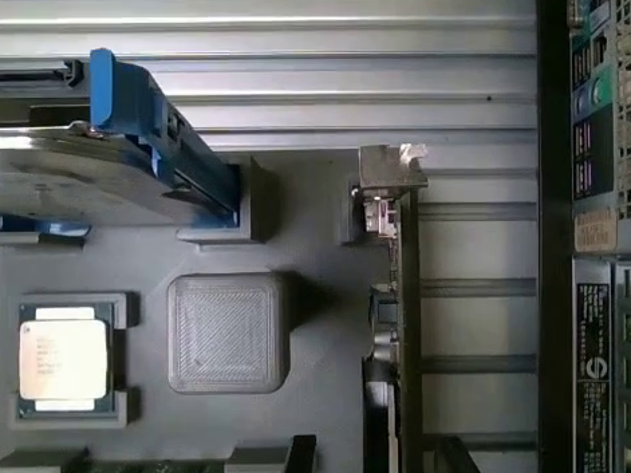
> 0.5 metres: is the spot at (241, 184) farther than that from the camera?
No
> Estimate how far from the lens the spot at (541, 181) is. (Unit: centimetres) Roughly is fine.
Depth: 25 centimetres.
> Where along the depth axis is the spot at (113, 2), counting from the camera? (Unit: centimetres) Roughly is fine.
Approximately 28 centimetres.
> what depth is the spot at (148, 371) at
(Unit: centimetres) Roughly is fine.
26 centimetres.
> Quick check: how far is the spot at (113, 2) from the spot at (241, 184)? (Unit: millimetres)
~138 millimetres
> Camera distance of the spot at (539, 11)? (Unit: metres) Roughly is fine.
Around 0.26 metres.
